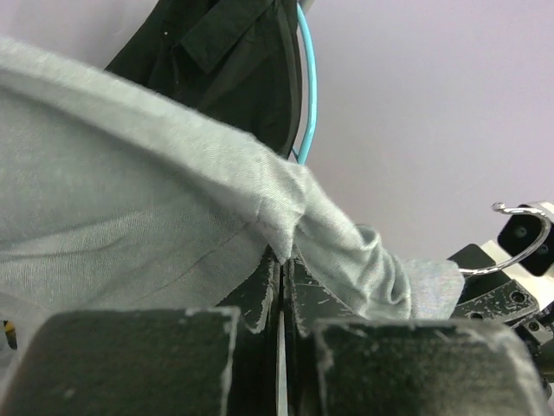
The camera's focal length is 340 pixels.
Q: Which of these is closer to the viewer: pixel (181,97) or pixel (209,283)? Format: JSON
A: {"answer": "pixel (209,283)"}
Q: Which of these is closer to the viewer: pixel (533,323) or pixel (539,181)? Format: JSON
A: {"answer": "pixel (533,323)"}
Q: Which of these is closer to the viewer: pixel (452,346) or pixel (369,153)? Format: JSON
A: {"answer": "pixel (452,346)"}
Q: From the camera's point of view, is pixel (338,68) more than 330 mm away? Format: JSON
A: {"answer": true}
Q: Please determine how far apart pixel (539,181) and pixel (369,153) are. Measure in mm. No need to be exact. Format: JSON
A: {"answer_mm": 291}
